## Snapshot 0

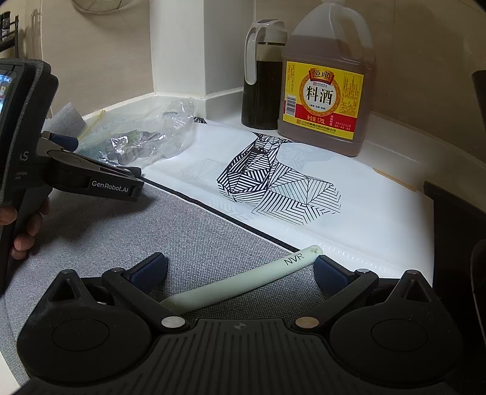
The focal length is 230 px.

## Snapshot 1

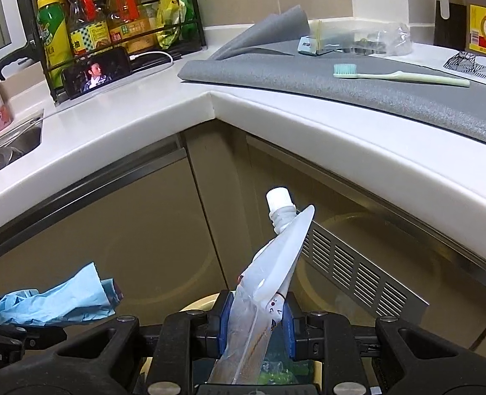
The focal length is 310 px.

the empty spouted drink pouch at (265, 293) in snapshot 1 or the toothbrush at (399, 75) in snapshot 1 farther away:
The toothbrush
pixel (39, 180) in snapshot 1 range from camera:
0.310 m
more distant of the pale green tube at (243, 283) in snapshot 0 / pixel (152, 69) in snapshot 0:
Pixel (152, 69) in snapshot 0
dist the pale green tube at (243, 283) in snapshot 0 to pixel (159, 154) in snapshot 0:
0.217 m
